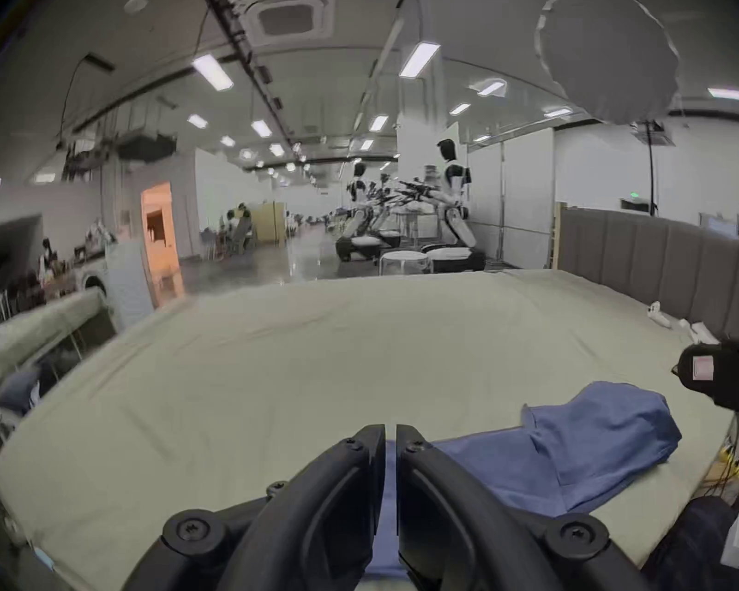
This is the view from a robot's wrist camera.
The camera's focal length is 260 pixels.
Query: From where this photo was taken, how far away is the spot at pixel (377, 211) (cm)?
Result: 531
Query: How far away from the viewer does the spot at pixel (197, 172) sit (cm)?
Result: 565
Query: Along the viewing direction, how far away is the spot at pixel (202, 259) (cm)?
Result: 621
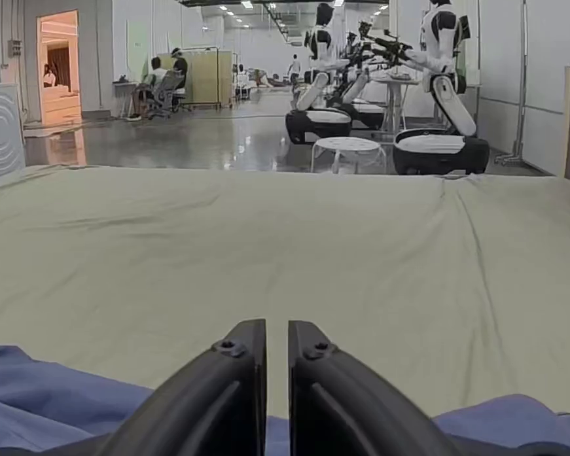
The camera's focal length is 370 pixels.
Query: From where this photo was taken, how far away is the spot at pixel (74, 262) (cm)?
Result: 57
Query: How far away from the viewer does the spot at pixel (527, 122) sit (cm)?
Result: 287
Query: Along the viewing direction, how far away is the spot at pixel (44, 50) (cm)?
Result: 625
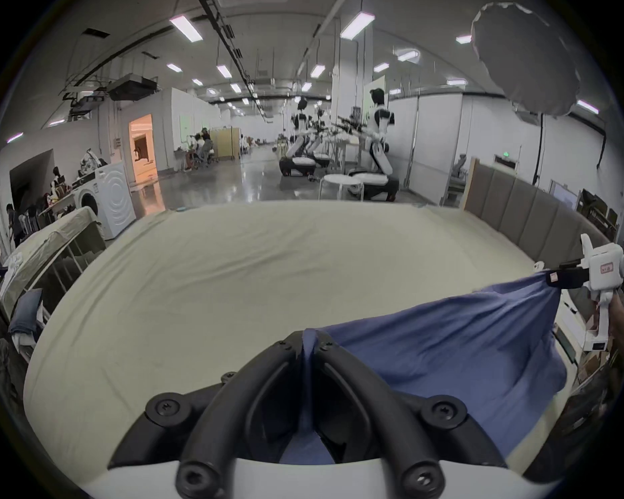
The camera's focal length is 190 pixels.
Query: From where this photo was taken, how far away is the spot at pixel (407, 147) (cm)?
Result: 295
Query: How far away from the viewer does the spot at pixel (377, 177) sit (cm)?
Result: 234
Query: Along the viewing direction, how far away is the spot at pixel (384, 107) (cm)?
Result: 187
